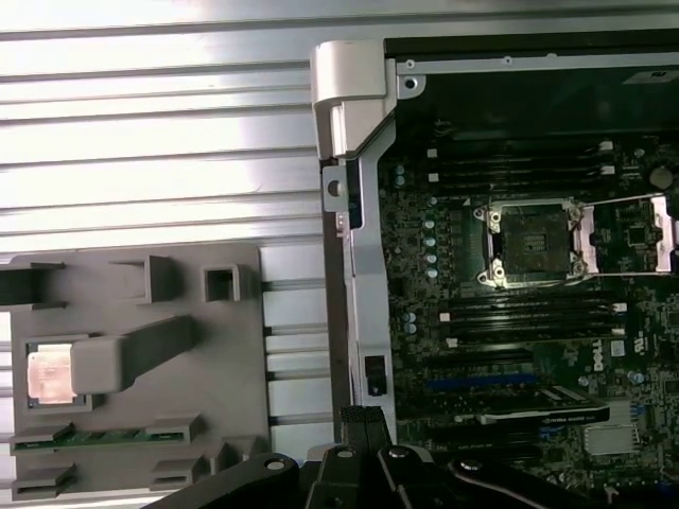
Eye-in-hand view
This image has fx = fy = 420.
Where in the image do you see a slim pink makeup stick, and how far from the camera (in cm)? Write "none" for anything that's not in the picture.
none
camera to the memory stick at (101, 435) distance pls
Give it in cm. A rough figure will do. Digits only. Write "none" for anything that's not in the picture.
35
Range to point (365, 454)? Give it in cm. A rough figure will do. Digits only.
12
